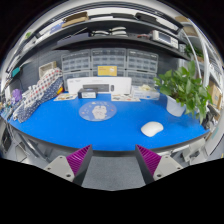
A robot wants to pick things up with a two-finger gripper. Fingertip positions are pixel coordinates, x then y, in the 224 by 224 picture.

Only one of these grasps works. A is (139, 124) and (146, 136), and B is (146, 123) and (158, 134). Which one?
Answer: B

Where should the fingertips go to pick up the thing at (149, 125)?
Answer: [[144, 123], [158, 134]]

